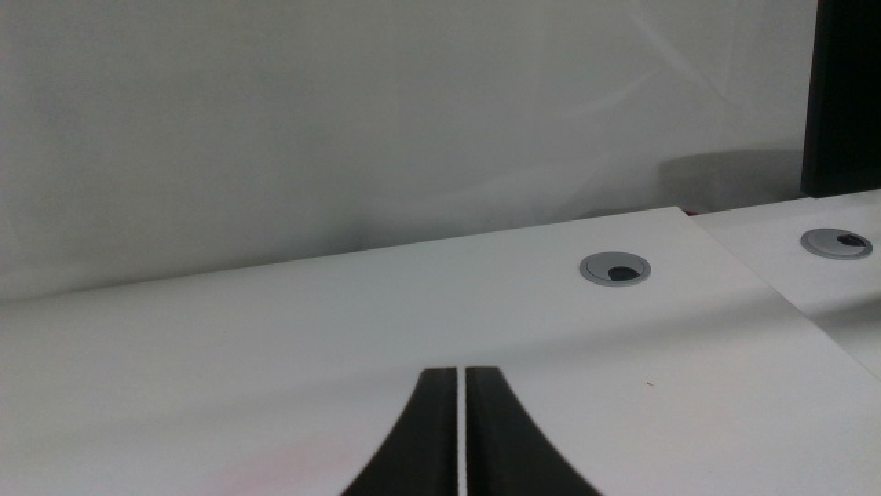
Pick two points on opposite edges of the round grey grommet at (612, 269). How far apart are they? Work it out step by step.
Actual size ≈ 5.6 cm
Opposite edges: (580, 269), (650, 269)
Apparent size = 650 − 580 = 70 px
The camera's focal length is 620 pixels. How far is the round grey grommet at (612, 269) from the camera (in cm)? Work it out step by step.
Distance from the camera = focal length × actual size / apparent size = 620 × 5.6 / 70 = 49.6 cm
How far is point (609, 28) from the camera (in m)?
0.572
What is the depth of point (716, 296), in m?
0.473
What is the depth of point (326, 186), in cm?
57.7
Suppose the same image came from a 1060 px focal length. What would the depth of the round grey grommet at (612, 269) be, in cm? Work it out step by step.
Distance from the camera = focal length × actual size / apparent size = 1060 × 5.6 / 70 = 84.8 cm
